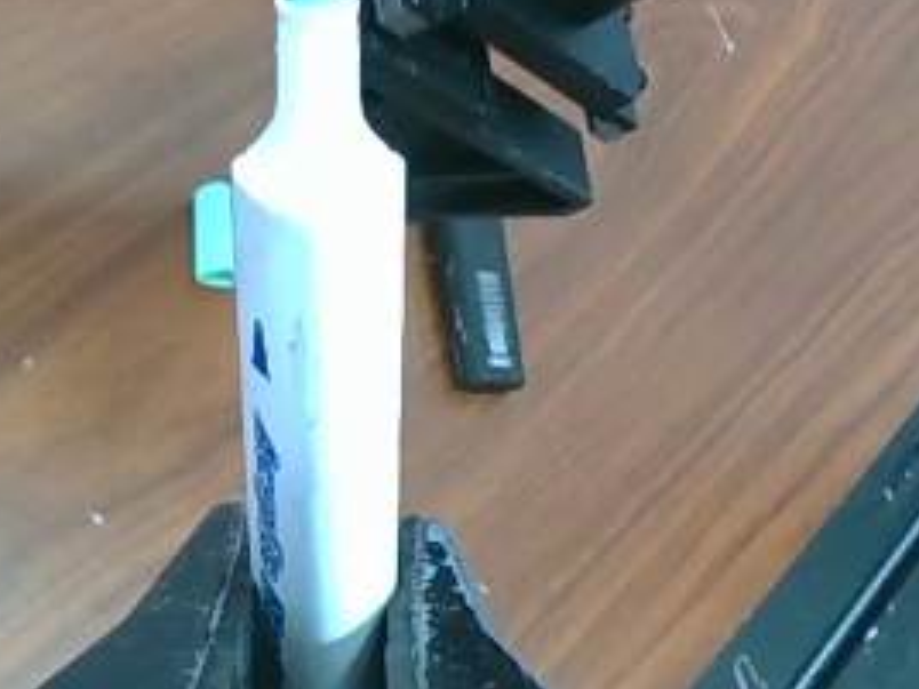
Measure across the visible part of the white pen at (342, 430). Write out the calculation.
True size ≈ 1.2 cm
Endpoints: (244, 435), (398, 428)
Size in the image = sqrt((398 - 244)^2 + (435 - 428)^2) = 154 px
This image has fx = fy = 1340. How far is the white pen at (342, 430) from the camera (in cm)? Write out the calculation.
Depth = focal length * true size / size in the image = 1340 * 1.2 / 154 = 10.4 cm
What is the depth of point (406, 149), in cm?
32.5
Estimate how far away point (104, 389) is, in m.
0.372
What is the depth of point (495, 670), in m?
0.097
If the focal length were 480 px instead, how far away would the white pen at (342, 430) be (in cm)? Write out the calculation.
Depth = focal length * true size / size in the image = 480 * 1.2 / 154 = 3.7 cm
